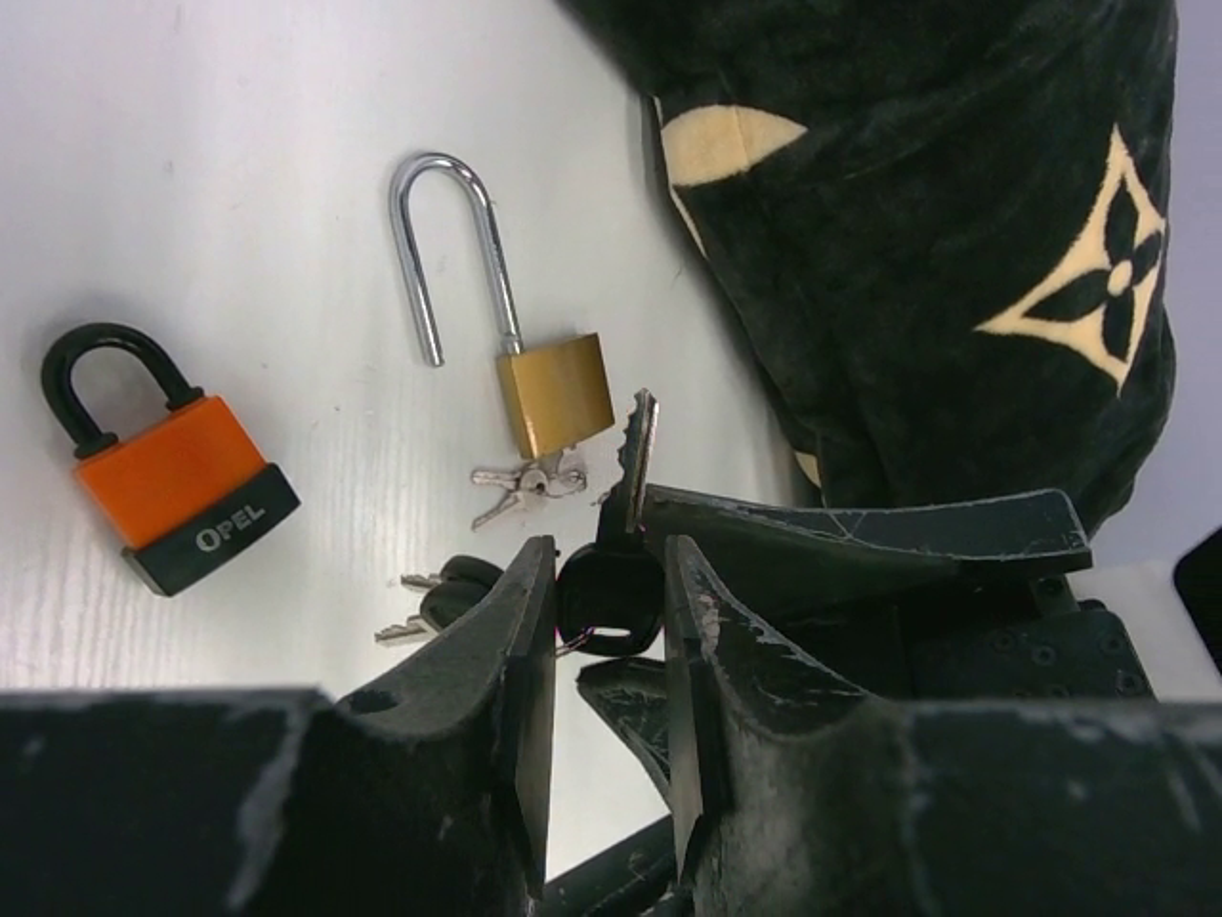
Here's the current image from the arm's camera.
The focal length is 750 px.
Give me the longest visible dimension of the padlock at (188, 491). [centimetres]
7.2 cm

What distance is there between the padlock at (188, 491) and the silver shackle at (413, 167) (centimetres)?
14.6 cm

